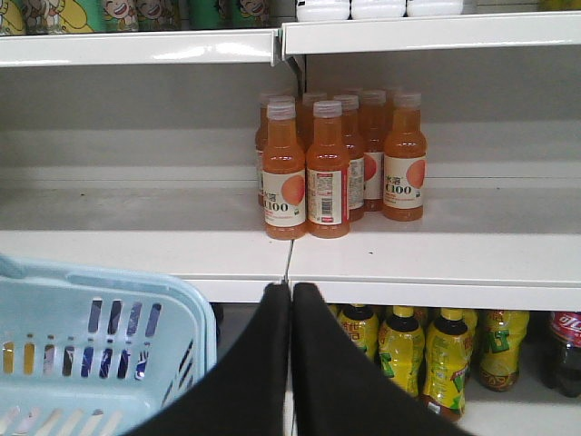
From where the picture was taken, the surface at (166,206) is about 0.816 metres away.
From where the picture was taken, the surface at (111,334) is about 0.386 metres away.
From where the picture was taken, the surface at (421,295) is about 0.556 metres away.
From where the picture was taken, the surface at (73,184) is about 0.927 metres away.
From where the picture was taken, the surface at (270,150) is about 0.638 metres away.
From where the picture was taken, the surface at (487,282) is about 0.545 metres away.
